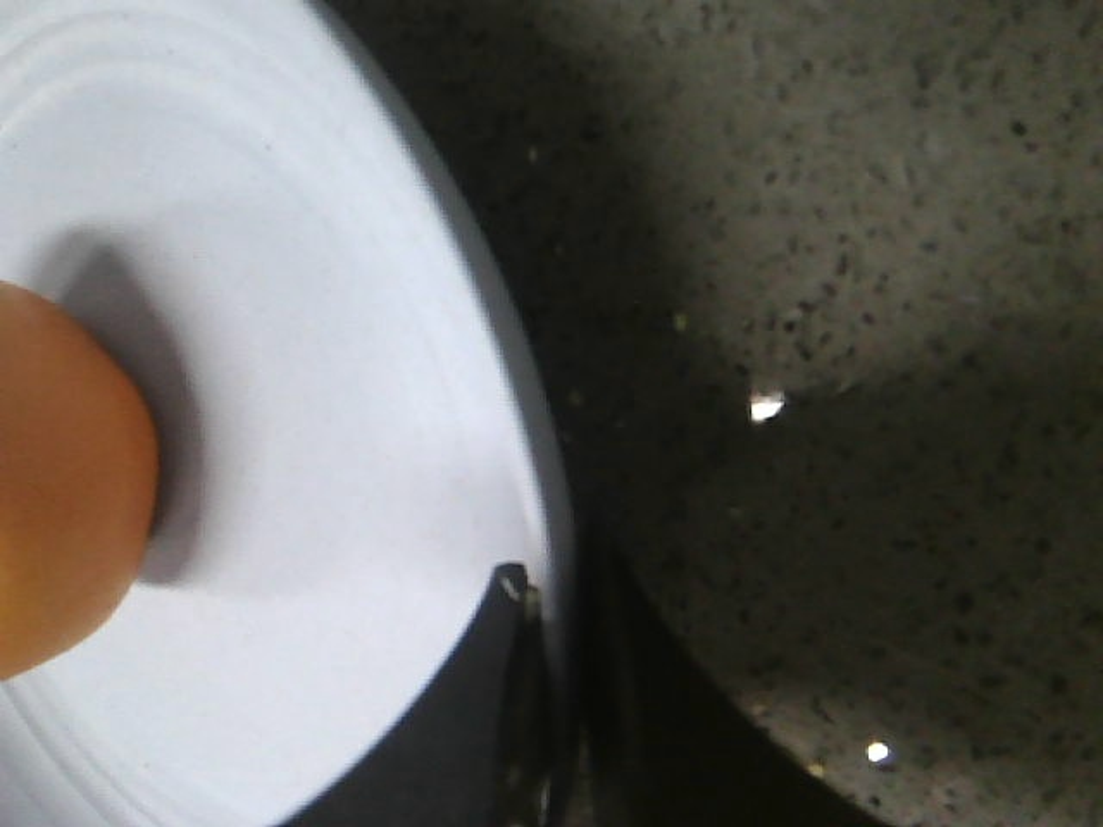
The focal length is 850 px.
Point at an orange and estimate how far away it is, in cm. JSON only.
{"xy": [78, 440], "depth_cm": 15.1}
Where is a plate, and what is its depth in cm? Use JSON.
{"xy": [224, 190], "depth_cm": 15.3}
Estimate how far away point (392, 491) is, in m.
0.151
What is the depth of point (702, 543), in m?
0.135
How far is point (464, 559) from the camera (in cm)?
14.5
